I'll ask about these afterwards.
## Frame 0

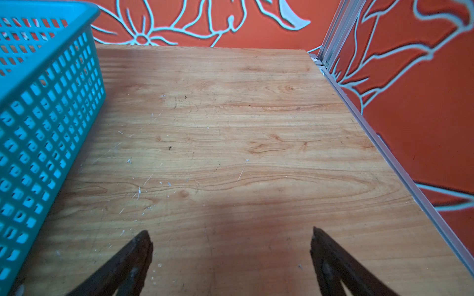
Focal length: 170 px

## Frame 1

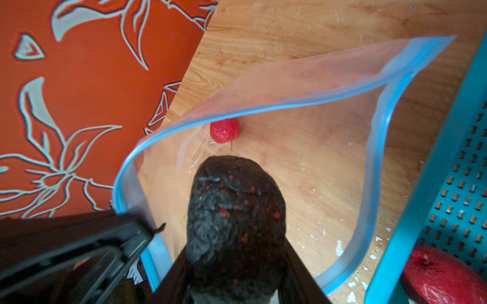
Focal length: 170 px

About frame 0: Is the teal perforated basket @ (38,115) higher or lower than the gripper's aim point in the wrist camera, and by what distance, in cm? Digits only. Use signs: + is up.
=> 4.4
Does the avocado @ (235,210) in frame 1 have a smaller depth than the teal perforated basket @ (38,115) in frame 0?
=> Yes
